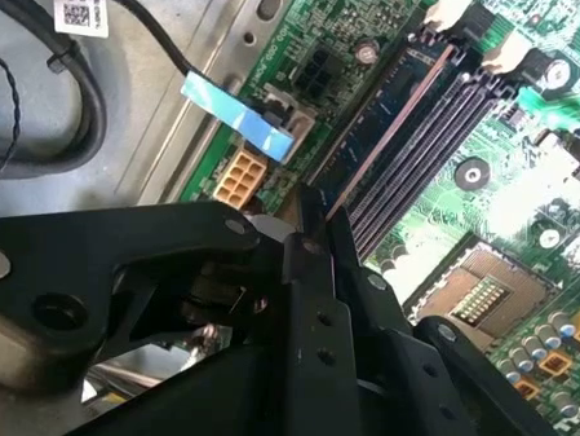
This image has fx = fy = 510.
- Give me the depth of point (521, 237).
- 18.3 cm.
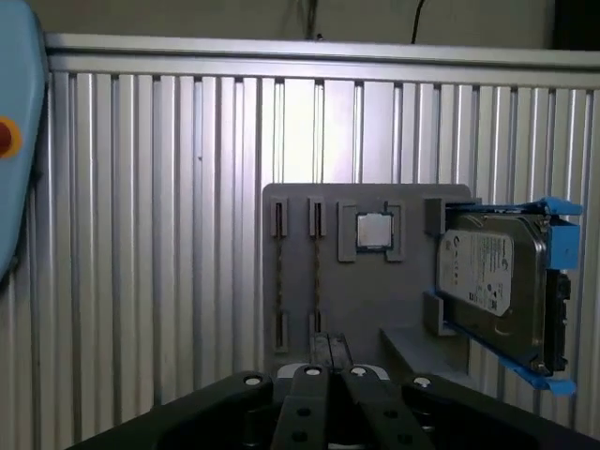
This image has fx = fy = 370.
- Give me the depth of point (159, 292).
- 36.7 cm.
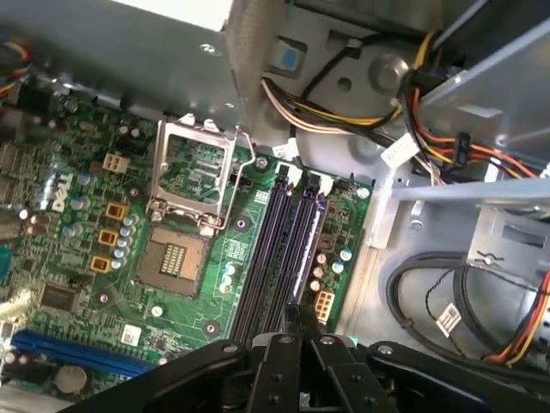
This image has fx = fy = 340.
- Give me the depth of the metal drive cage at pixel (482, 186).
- 13.5 cm.
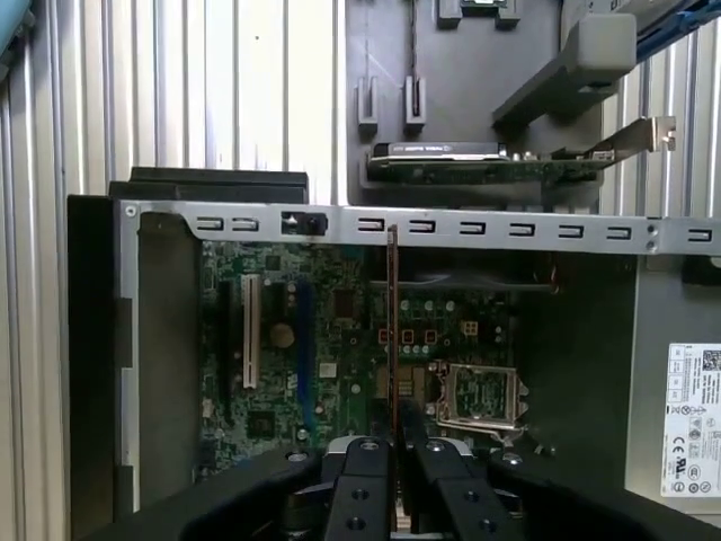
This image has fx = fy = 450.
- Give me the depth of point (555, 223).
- 19.5 cm.
